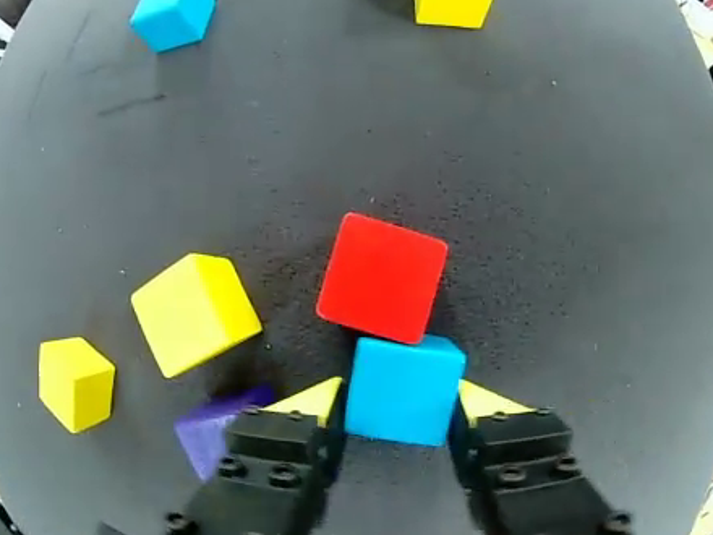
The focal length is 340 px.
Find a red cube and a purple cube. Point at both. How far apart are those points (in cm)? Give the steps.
Red cube: at (383, 276), depth: about 9.1 cm
Purple cube: at (216, 427), depth: about 8.5 cm
Offset across the image: about 7.0 cm
Depth offset = 9.1 - 8.5 = 0.6 cm
Total distance = sqrt(offset across the image^2 + depth offset^2) = sqrt(7.0^2 + 0.6^2) = 7.0 cm
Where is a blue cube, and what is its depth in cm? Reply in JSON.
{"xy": [405, 389], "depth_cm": 9.0}
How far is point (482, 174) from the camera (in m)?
0.13
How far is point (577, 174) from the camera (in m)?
0.13
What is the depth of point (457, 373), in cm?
9.0
